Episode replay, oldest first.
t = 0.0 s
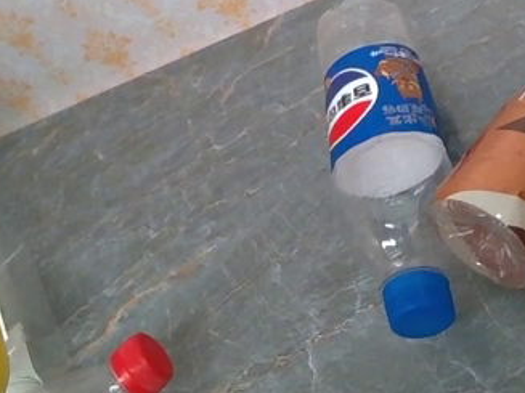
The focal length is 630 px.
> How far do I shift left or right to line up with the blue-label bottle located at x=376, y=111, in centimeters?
Right 3.3 cm.
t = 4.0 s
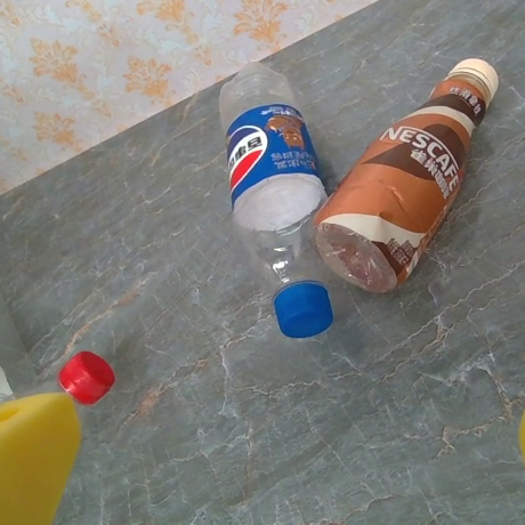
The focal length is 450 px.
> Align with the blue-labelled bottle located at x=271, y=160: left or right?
Left.
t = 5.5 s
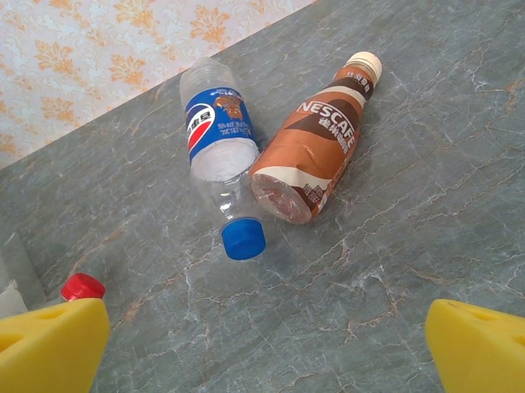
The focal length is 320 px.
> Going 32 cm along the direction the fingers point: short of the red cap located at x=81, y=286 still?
Nope.
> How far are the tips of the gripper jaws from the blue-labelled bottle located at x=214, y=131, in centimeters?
20.7 cm.
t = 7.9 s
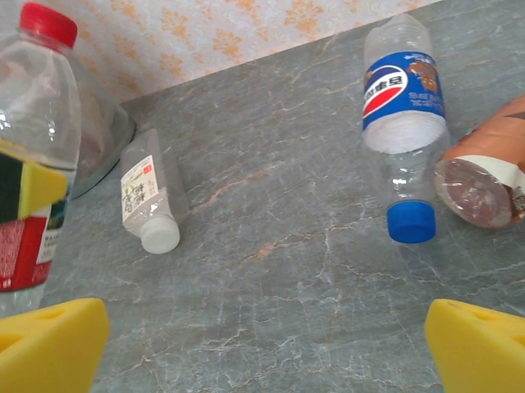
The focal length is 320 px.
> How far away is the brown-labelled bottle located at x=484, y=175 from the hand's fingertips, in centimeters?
15.7 cm.
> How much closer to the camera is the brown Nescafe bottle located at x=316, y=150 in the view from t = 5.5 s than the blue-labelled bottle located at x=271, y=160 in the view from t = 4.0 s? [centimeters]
7.1 cm.
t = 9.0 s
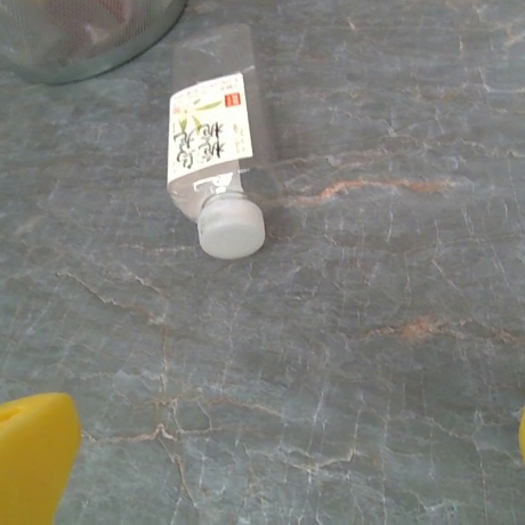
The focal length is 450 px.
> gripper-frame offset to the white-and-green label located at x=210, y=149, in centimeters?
Left 5.5 cm, up 0.6 cm, forward 20.9 cm.
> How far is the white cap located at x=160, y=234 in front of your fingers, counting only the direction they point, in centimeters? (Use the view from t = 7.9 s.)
21.6 cm.
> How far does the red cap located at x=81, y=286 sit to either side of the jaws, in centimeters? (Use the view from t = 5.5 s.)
Left 15.4 cm.
